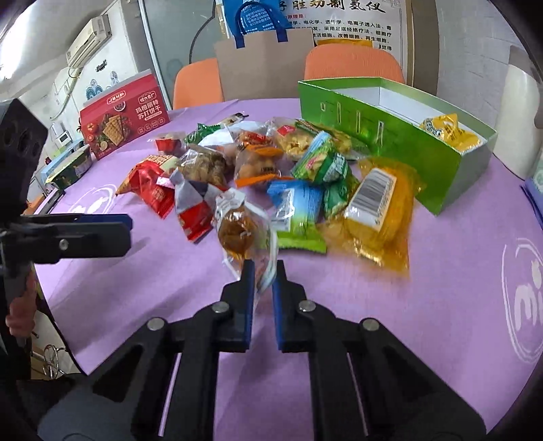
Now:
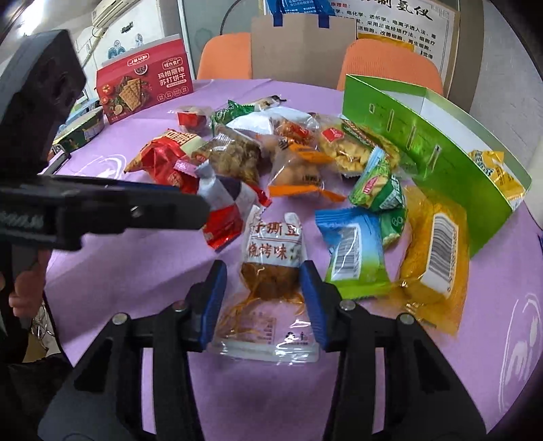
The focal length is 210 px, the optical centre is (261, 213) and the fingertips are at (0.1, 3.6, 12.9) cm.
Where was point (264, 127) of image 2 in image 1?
[227, 140]
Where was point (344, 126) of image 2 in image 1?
[298, 124]
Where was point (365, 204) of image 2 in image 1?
[309, 178]
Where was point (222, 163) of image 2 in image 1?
[193, 174]
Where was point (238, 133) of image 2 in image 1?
[205, 147]
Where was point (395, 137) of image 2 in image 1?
[347, 127]
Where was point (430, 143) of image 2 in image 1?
[376, 123]
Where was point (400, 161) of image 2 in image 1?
[352, 145]
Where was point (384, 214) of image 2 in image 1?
[331, 187]
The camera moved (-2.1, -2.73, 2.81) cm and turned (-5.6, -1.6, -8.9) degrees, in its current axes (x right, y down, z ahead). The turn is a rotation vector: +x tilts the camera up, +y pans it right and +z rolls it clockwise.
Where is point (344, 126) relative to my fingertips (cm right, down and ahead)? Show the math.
Match in image 1: (298, 124)
Lens distortion: too large to triangulate
Estimated depth ≈ 19.3 cm
Right of the camera ≈ 8.7 cm
Down from the camera ≈ -9.1 cm
From the fingertips = (right, down, depth) - fingertips = (8.7, -9.1, 19.3) - (0.1, 3.6, 12.9) = (8.6, -12.7, 6.4) cm
Would the fingertips close on that exact spot? no
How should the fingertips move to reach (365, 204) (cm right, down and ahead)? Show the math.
Match in image 1: (309, 178)
Lens distortion: too large to triangulate
Estimated depth ≈ 12.0 cm
Right of the camera ≈ 6.5 cm
Down from the camera ≈ -0.6 cm
From the fingertips = (right, down, depth) - fingertips = (6.5, -0.6, 12.0) - (0.1, 3.6, 12.9) = (6.4, -4.2, -0.9) cm
Would the fingertips close on that exact spot? no
